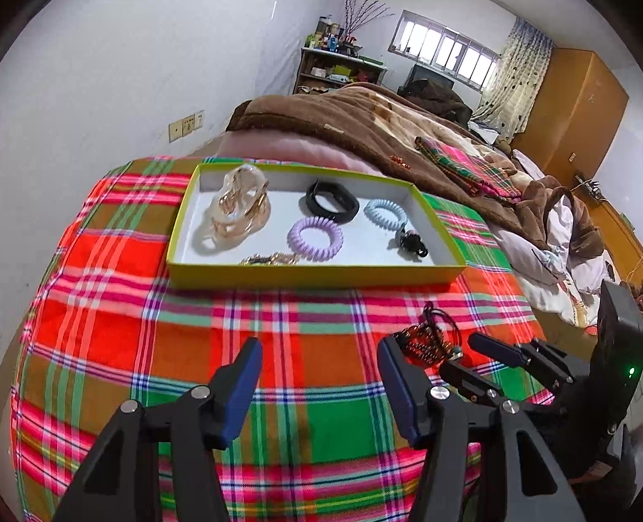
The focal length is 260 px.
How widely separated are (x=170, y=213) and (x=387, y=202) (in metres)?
0.263

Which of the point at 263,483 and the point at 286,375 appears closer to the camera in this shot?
the point at 263,483

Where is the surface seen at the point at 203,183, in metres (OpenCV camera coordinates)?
(-0.137, -0.092, 0.268)

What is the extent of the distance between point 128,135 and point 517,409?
3.719 feet

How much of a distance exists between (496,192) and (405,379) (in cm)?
79.8

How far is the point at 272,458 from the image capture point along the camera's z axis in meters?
0.120

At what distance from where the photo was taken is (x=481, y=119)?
1888 millimetres

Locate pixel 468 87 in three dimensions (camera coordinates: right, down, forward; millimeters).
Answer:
(1437, -1734, 1772)

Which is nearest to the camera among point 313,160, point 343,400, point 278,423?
point 278,423

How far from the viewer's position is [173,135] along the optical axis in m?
0.924

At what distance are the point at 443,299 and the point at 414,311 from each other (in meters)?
0.046

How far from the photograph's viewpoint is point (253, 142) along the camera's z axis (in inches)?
18.30

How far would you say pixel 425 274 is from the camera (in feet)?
0.756

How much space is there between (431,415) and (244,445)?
0.388 feet

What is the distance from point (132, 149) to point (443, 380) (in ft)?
3.716

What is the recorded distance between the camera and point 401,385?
8.2cm

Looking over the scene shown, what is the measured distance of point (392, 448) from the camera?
0.447 feet

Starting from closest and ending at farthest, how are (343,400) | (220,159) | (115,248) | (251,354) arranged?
1. (251,354)
2. (343,400)
3. (115,248)
4. (220,159)

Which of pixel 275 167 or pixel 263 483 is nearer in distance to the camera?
pixel 263 483

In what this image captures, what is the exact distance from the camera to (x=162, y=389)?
129 millimetres

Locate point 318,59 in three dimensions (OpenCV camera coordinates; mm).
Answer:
(-21, -1853, 1814)

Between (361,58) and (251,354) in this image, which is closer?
(251,354)

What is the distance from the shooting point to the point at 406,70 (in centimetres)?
190.0
